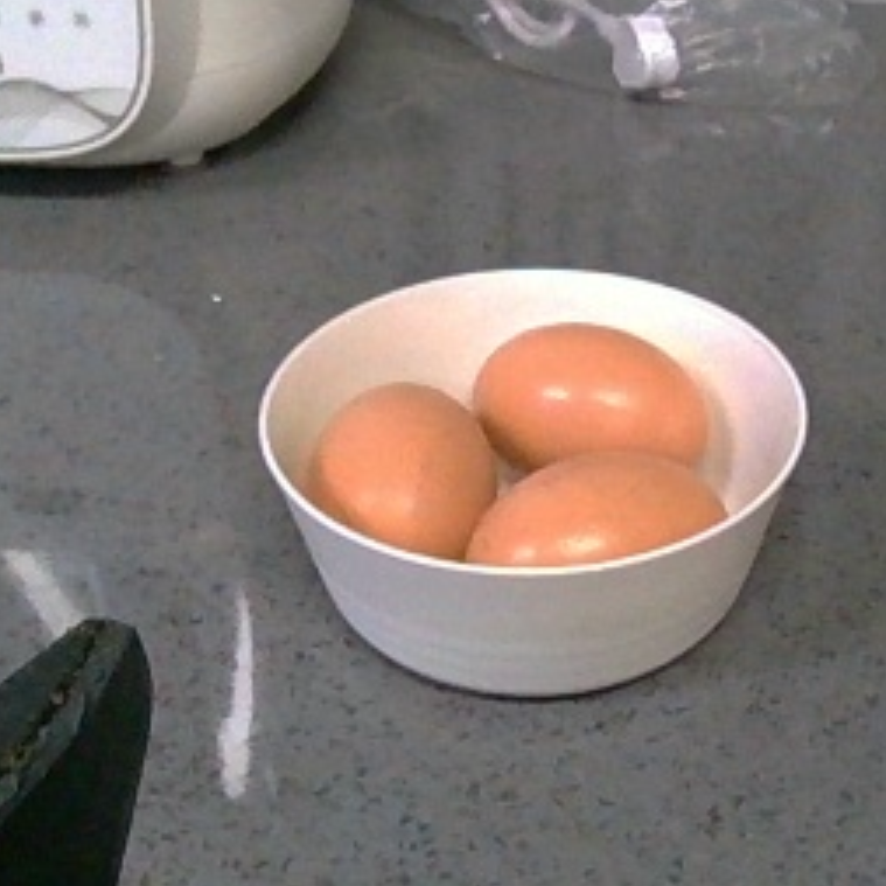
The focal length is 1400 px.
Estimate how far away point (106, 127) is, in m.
0.48
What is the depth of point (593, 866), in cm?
25.7
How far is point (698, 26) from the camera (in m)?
0.60
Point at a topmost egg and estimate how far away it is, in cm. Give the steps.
Pixel: (565, 390)
Edge pixels: (474, 397), (701, 392)
Apparent size = sqrt((701 - 474)**2 + (397 - 392)**2) = 227 px
Physical size ~ 5.5 cm
Distance from the camera = focal length * physical size / apparent size = 1400 * 5.5 / 227 = 33.9 cm
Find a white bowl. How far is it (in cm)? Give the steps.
Pixel: (607, 625)
Edge pixels: (278, 483), (782, 483)
Apparent size = 782 - 278 = 504 px
Physical size ~ 10.8 cm
Distance from the camera = focal length * physical size / apparent size = 1400 * 10.8 / 504 = 30.0 cm
